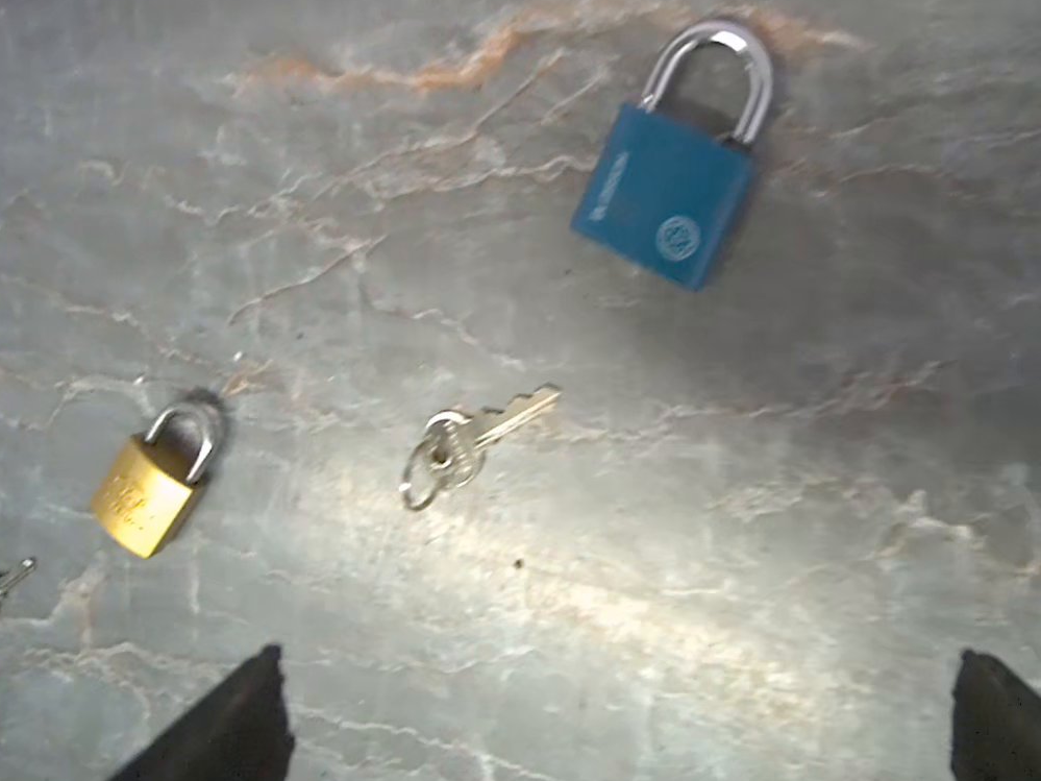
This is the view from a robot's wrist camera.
<question>Direction check: does moving the little brass padlock at (x=145, y=497) to the blue padlock at (x=666, y=190) mean going left or right in the image?</question>
<answer>right</answer>
<question>Is the measured width of the blue padlock at (x=666, y=190) below 9 cm? (yes/no)</question>
<answer>yes</answer>
<question>Tell me whether the little brass padlock at (x=145, y=497) needs to go down or up in the image to reach the blue padlock at (x=666, y=190).</question>
<answer>up</answer>
